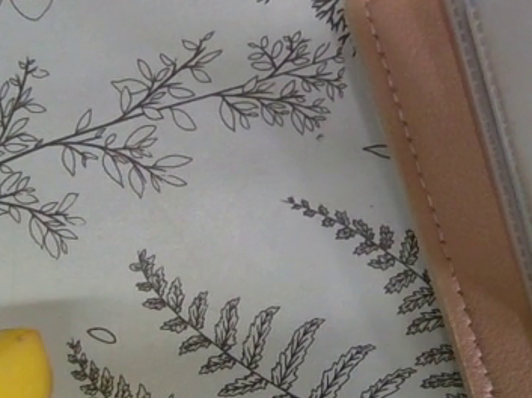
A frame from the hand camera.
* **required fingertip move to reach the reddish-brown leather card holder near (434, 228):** Right: 1.7 cm, up: 1.5 cm, forward: 1.4 cm.
